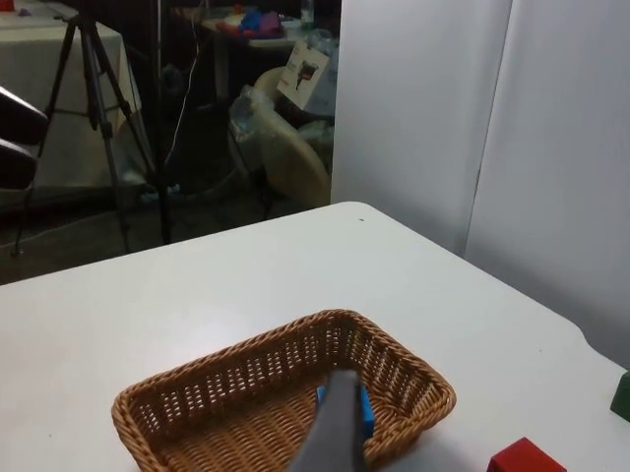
1. Where along the depth axis is the red cube at (527, 458), counting from the camera? No need to be exact.
55 cm
2. What depth does the camera see the point at (428, 297) at? No need to be exact.
87 cm
3. Give the 3D distance separating the red cube at (527, 458) and the point at (292, 47). No need to be exact.
208 cm
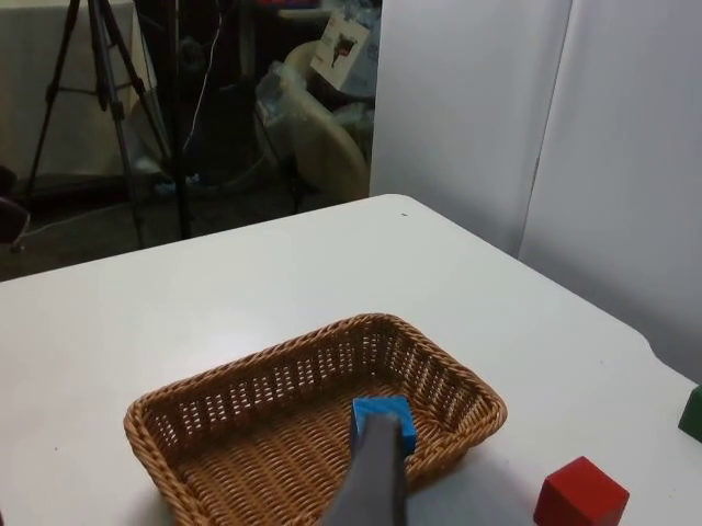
4. Where along the depth axis is the tripod at (77, 89), counting from the camera? No need to be exact.
226 cm
5. What depth does the camera see the point at (603, 220) at? No need to be exact.
89 cm
6. Give the 3D distance separating the tripod at (77, 89) and the point at (344, 274). No need to be exact.
175 cm
